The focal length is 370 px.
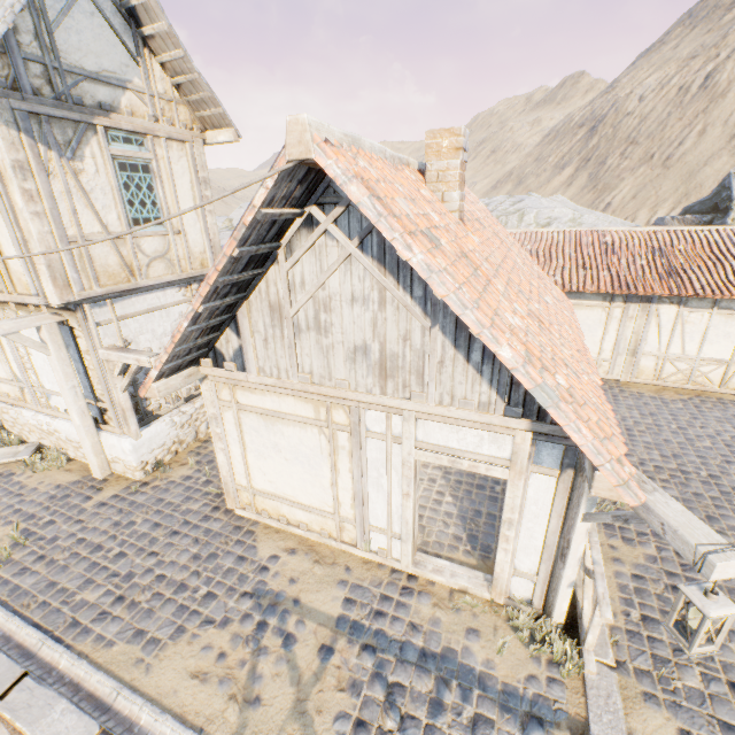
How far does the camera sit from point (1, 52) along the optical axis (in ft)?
17.6

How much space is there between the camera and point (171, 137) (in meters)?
7.83

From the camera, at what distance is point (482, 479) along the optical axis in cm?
785

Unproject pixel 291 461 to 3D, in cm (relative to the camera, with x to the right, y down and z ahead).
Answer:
(-126, 154, 606)

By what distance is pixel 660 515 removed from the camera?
10.2 feet

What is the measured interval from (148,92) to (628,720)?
12417 millimetres

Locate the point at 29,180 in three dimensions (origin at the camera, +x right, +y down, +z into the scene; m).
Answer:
(-5.31, -2.93, 5.77)

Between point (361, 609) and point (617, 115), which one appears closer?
point (361, 609)

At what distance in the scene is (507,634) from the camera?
498 centimetres

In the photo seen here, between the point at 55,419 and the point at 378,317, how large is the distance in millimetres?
8895

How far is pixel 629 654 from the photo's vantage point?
4.73m

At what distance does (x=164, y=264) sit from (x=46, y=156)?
2564 mm

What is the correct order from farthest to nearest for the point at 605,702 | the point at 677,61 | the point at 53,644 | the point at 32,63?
the point at 677,61
the point at 32,63
the point at 53,644
the point at 605,702

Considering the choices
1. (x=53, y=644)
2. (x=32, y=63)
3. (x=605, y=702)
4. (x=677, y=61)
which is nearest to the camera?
(x=605, y=702)

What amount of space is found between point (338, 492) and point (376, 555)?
49.0 inches

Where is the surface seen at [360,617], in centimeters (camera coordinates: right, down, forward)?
(-11, 357, 525)

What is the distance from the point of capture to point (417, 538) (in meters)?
6.49

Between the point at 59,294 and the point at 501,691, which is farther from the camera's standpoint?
the point at 59,294

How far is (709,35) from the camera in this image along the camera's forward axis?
50062 mm

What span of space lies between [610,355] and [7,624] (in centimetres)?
1519

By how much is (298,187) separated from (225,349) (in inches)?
110

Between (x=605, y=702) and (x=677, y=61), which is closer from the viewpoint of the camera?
(x=605, y=702)

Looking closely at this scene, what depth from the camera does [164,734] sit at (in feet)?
13.4
